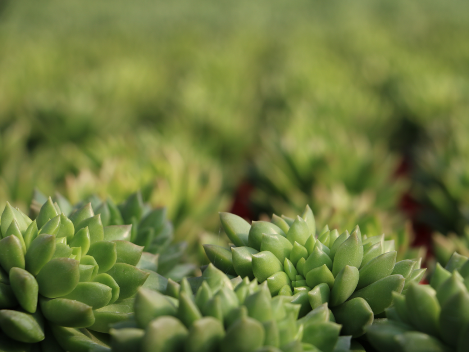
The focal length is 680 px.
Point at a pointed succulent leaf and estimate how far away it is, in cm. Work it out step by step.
Position in the image: (349, 253)
Endpoints: (335, 273), (359, 238)
Apparent size = √((359 - 335)² + (273 - 238)²) = 42 px
Real size ≈ 1.6 cm
Distance from the camera = focal length × real size / apparent size = 680 × 1.6 / 42 = 25.9 cm
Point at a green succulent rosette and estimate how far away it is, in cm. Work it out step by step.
Position in the image: (316, 266)
Endpoints: (204, 246), (416, 282)
Apparent size = √((416 - 204)² + (282 - 246)²) = 215 px
Real size ≈ 8.0 cm
Distance from the camera = focal length × real size / apparent size = 680 × 8.0 / 215 = 25.3 cm
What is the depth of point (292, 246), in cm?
26.1
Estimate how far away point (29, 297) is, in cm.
24.3
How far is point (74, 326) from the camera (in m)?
0.249
